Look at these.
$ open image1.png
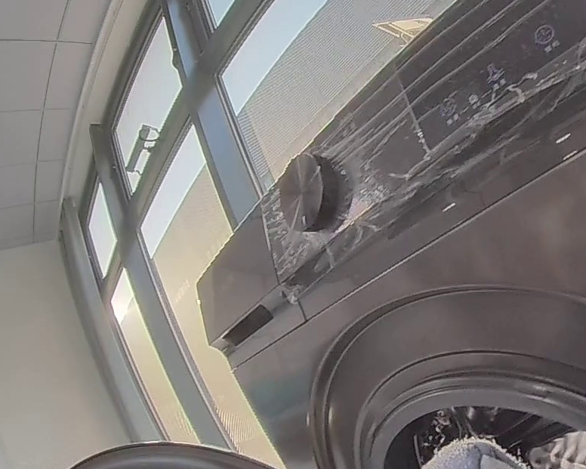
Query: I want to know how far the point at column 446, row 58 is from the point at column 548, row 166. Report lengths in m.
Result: Measured in 3D, the distance from the point at column 446, row 58 to the point at column 548, row 166 is 0.094 meters.
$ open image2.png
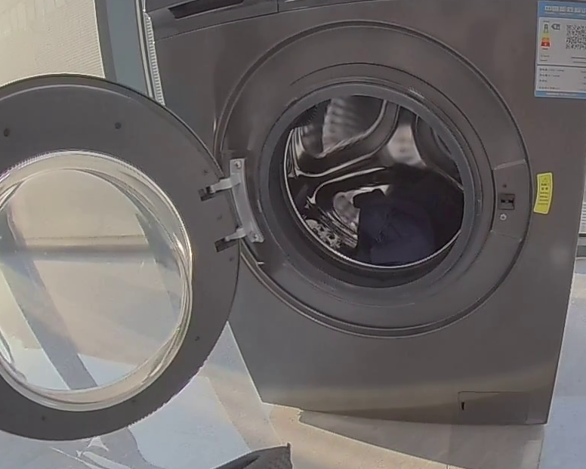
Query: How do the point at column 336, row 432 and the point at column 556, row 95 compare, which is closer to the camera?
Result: Comparing the point at column 336, row 432 and the point at column 556, row 95, the smaller distance from the camera belongs to the point at column 556, row 95.
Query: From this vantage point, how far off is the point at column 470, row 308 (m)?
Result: The picture puts the point at column 470, row 308 at a depth of 0.525 meters.
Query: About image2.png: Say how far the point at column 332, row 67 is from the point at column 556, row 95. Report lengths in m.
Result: The distance from the point at column 332, row 67 to the point at column 556, row 95 is 0.271 meters.
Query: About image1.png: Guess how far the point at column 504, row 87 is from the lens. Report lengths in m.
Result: In camera coordinates, the point at column 504, row 87 has a depth of 0.182 meters.
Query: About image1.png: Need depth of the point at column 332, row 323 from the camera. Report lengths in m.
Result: The z-distance from the camera to the point at column 332, row 323 is 0.334 meters.
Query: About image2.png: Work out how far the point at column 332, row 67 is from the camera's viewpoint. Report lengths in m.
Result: From where the picture was taken, the point at column 332, row 67 is about 0.476 meters away.
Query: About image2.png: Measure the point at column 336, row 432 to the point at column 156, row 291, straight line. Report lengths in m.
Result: Going straight from the point at column 336, row 432 to the point at column 156, row 291 covers 0.437 meters.
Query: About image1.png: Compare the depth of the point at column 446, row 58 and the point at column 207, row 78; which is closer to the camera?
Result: When the point at column 446, row 58 and the point at column 207, row 78 are compared by distance to the camera, the closer is the point at column 446, row 58.
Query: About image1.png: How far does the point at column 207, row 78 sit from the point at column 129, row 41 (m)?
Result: The segment joining the point at column 129, row 41 and the point at column 207, row 78 has a length of 1.196 meters.
